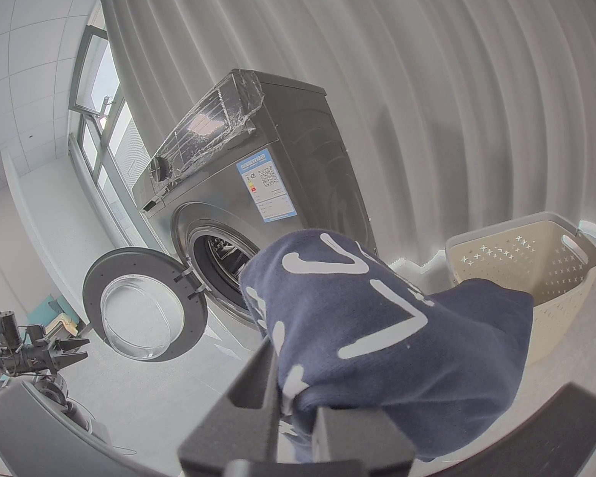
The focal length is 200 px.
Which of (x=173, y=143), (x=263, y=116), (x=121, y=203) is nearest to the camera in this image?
(x=263, y=116)

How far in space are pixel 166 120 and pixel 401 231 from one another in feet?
4.749

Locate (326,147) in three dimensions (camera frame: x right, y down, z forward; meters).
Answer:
(0.067, -0.207, 0.428)

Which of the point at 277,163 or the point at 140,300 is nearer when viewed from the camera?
the point at 277,163

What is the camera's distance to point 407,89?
22.08 inches

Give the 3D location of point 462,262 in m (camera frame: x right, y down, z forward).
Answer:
(0.453, 0.071, 0.455)

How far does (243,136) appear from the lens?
261mm

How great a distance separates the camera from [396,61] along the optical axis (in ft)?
1.689

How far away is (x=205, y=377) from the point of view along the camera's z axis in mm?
777

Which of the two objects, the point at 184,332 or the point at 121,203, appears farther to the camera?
the point at 121,203

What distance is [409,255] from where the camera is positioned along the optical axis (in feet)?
2.968

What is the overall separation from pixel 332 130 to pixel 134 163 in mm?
2577

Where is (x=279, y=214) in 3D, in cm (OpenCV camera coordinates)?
(-2.9, -3.8, 31.8)

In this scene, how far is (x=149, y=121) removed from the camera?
990 mm

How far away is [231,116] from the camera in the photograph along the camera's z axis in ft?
0.797

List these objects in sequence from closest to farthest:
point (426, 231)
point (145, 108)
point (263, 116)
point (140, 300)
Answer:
point (263, 116)
point (140, 300)
point (426, 231)
point (145, 108)

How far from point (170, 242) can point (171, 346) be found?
1.295 feet

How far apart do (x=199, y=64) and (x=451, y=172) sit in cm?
122.4

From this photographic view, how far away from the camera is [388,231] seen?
88.9 centimetres

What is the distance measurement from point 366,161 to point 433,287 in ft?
1.958

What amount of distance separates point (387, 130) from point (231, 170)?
61.2 cm

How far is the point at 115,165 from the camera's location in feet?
6.654

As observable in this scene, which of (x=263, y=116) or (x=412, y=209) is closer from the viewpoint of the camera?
(x=263, y=116)
